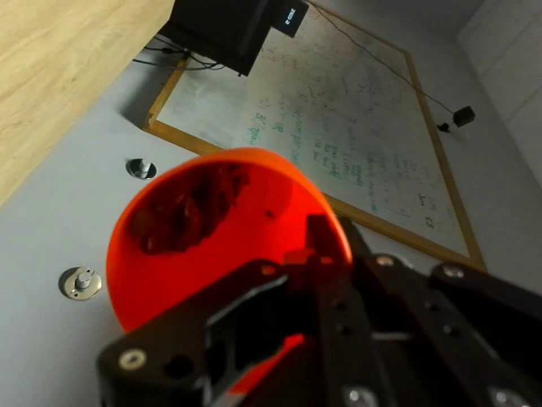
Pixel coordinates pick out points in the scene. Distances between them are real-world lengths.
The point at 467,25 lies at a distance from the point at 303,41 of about 1.33 metres.
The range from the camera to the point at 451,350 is 0.08 metres.
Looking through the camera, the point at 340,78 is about 1.65 metres away.
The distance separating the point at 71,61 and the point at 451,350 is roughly 0.52 metres.
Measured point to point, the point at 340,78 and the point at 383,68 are 0.34 metres apart.
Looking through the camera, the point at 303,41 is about 1.71 metres away.
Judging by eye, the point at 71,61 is 0.48 metres from the camera.
